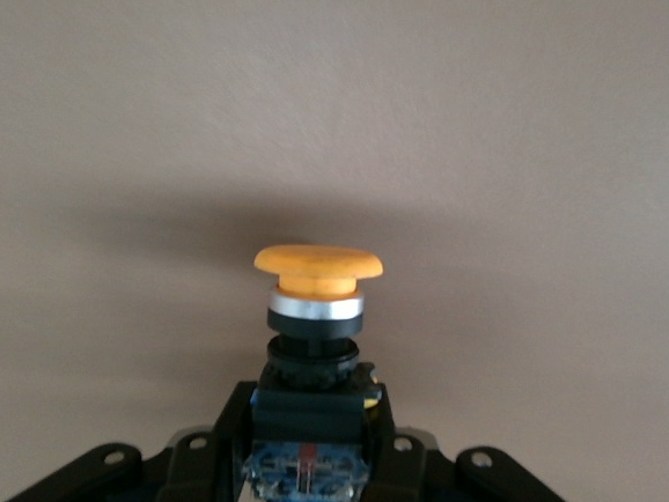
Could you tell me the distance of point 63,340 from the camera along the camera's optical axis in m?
0.210

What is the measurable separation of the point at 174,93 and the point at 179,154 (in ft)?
0.085

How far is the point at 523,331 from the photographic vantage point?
22.8cm

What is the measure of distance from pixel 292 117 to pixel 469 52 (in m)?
0.085

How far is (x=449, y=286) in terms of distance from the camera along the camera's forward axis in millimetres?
220

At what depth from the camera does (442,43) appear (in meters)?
0.197

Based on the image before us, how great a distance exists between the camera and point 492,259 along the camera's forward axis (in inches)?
8.62

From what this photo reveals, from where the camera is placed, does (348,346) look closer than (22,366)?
Yes

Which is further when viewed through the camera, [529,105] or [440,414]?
[440,414]

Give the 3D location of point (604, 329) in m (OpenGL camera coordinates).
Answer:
(0.142, -0.041, -0.231)

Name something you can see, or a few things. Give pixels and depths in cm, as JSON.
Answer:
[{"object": "button", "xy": [316, 272], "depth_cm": 14.1}]

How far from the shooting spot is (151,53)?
0.621 feet

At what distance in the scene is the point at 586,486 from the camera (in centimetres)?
25.0

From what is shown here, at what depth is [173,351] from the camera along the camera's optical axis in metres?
0.215

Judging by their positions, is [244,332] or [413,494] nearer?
[413,494]

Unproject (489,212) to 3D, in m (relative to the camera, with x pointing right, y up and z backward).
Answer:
(0.075, 0.019, -0.214)

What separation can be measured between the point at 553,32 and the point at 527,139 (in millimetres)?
49

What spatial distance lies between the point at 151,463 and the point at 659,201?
0.814 feet
